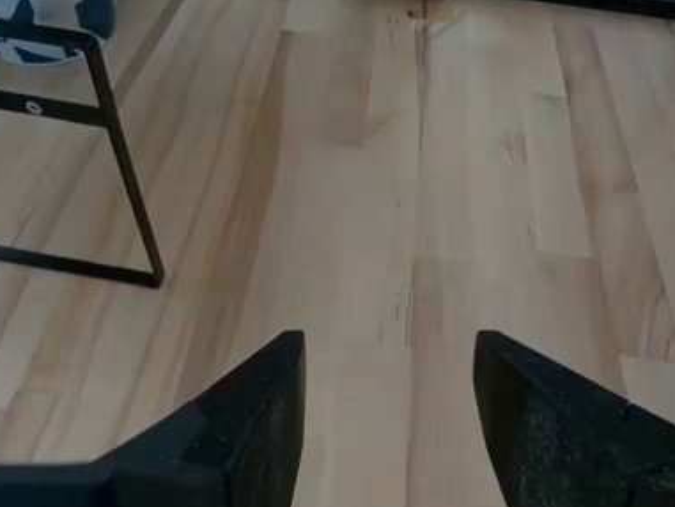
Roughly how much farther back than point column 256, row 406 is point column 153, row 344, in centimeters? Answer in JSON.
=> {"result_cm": 29}
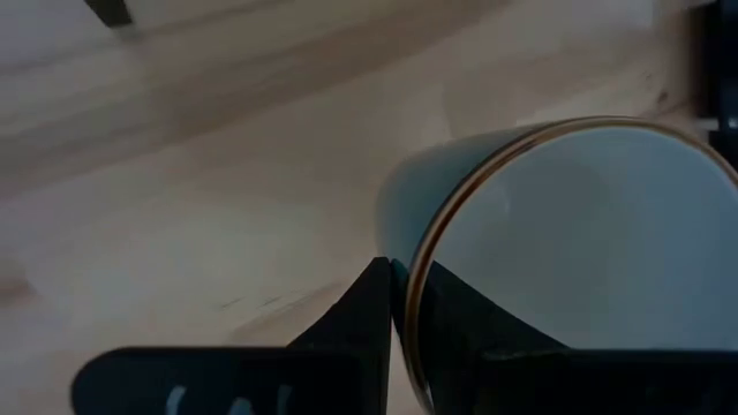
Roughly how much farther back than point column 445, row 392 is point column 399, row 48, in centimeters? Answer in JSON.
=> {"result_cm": 15}
